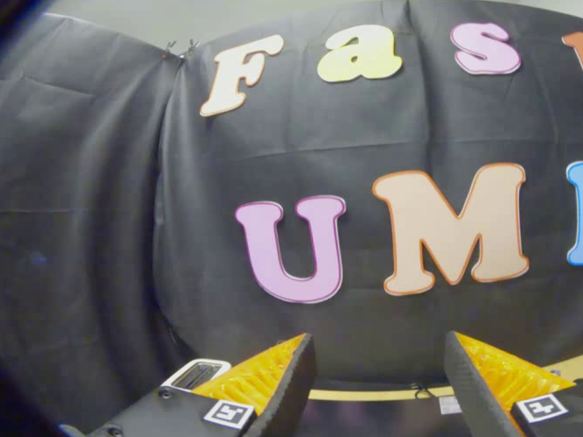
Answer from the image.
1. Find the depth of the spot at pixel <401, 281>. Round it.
Estimated at 0.61 metres.
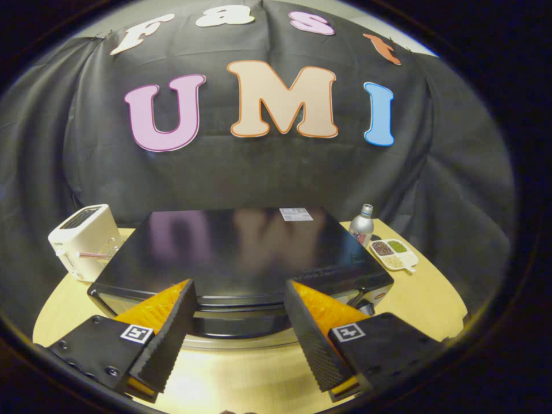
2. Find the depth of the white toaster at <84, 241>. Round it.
Estimated at 0.24 metres.
